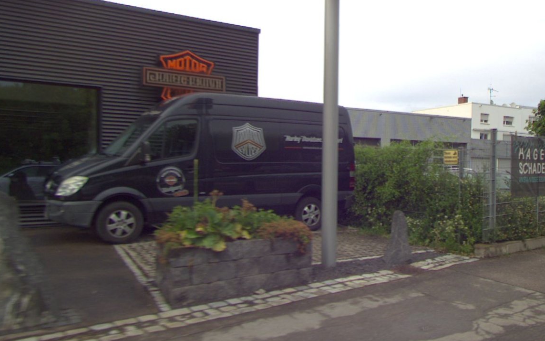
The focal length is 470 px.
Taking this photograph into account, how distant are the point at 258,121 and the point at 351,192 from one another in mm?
2602

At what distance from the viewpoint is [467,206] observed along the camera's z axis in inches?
317

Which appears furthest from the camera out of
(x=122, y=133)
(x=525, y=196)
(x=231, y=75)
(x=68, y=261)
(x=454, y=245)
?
(x=231, y=75)

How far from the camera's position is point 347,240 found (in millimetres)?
8582

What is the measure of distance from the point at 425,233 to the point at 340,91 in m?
3.56

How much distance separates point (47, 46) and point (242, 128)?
4.05 meters

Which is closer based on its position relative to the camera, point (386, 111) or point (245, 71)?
point (245, 71)

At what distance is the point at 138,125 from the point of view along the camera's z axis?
32.5 feet

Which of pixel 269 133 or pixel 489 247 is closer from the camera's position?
pixel 489 247

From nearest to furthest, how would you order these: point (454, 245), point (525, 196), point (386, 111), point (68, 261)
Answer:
point (68, 261)
point (454, 245)
point (525, 196)
point (386, 111)

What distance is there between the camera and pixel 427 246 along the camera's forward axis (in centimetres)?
816

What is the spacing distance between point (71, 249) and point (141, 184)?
142 cm

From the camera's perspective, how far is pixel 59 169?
8.61m

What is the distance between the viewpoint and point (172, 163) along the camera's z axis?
27.6 feet

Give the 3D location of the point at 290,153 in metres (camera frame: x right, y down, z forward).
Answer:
(0.37, -0.32, 9.45)

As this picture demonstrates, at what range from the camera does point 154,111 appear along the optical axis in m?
8.70

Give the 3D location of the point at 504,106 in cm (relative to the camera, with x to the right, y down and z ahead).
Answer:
(3206, -848, 6199)

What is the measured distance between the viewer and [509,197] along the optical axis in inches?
311

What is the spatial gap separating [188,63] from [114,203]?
149 inches

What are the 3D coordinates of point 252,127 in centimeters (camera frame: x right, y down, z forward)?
(-35, -79, 912)

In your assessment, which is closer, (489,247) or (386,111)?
(489,247)

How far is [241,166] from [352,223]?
3.10 metres

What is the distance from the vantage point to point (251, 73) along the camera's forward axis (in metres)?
11.4
